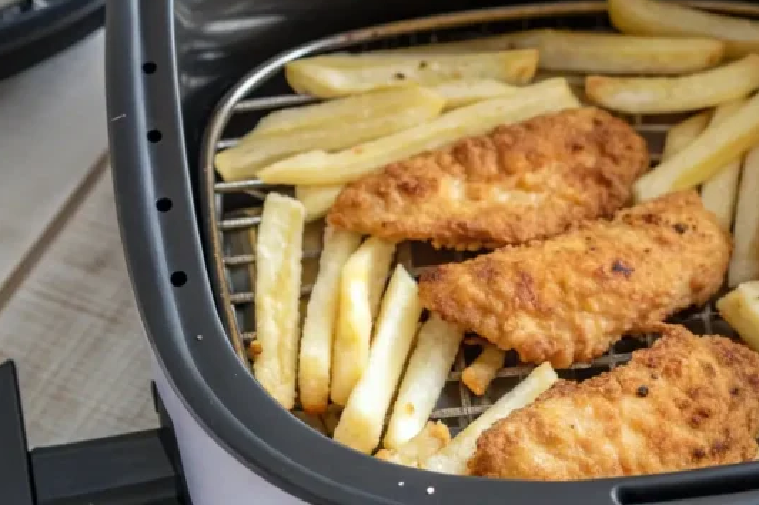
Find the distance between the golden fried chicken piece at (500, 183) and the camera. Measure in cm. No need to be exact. The golden fried chicken piece at (500, 183) sits about 56 cm away.
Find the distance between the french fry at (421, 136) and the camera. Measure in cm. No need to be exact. The french fry at (421, 136) sits about 57 cm away.
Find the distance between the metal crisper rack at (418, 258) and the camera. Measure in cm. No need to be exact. The metal crisper rack at (418, 258) sits about 57 cm away.
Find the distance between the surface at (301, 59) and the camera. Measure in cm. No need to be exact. The surface at (301, 59) sits about 60 cm away.
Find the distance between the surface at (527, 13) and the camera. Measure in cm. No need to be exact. The surface at (527, 13) sits about 61 cm away.
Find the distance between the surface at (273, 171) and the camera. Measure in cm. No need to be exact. The surface at (273, 171) sits about 56 cm away.
